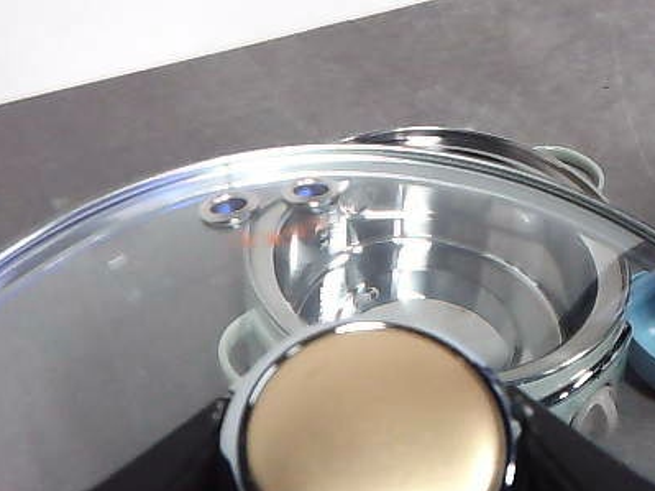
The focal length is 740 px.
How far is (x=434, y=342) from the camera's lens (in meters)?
0.100

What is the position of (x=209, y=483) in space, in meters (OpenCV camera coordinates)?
(-0.017, 0.034, 0.106)

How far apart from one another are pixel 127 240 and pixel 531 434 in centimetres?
10.9

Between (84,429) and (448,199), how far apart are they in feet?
1.269

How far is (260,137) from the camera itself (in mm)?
773

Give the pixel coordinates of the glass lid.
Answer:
(79, 342)

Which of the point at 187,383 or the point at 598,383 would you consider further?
the point at 187,383

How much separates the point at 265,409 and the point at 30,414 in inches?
17.34

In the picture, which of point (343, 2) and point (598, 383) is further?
point (343, 2)

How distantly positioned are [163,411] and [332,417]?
458mm

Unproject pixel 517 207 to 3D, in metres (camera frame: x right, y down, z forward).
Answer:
(0.051, -0.010, 0.195)

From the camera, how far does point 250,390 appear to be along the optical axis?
0.097 metres

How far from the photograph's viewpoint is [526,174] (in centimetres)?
20.3

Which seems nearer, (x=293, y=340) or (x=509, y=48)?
(x=293, y=340)

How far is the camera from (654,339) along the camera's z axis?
0.519 m

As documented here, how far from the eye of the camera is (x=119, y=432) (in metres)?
0.514

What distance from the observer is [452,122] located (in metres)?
0.787

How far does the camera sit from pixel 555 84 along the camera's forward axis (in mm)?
836
